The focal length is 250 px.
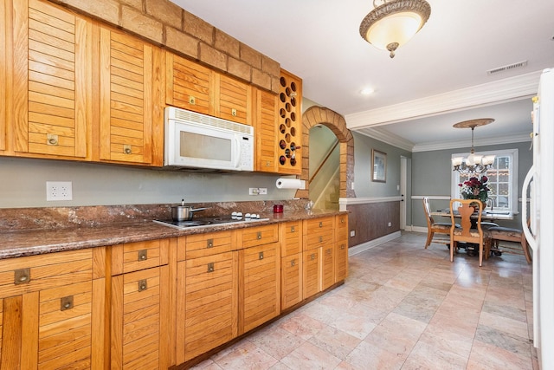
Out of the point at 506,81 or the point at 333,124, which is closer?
the point at 506,81

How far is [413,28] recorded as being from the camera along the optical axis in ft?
4.93

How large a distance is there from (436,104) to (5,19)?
4.21 metres

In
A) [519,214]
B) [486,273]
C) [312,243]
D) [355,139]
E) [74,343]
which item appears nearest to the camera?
[74,343]

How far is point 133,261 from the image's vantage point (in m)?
1.35

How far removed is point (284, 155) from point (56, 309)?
83.8 inches

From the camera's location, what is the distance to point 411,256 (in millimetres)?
4289

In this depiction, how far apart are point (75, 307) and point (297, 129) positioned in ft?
7.99

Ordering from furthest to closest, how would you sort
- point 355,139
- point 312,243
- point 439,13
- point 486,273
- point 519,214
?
point 519,214 → point 355,139 → point 486,273 → point 312,243 → point 439,13

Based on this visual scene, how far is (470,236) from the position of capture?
392cm

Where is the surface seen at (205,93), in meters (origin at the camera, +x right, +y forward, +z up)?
(-0.58, 2.01, 0.74)

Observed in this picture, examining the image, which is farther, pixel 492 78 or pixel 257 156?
pixel 492 78

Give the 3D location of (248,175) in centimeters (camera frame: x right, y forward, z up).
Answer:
(-32, 273, 10)

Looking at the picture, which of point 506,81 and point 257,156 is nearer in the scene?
point 257,156

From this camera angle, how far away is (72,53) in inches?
55.7

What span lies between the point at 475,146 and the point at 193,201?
690 cm

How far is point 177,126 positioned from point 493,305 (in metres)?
3.40

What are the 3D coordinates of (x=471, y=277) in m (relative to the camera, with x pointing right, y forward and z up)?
(2.56, 3.28, -1.22)

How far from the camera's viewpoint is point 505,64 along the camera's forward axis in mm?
2559

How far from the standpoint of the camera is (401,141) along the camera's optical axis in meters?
6.20

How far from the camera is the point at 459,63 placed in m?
2.55

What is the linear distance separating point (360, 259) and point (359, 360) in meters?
2.55

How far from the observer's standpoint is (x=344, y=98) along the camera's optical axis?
3.57 meters
